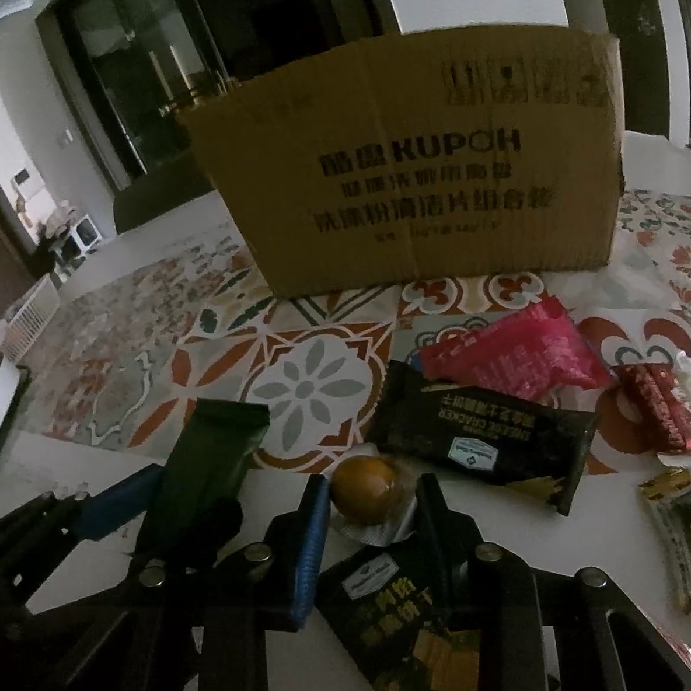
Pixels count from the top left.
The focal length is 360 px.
[request] To move the cardboard box at (461,150) toward the middle of the image, do I slide it left or right?
[reply] left
[request] Would the cardboard box at (461,150) be on the right or left hand side of a person facing the camera head-on?
[reply] left
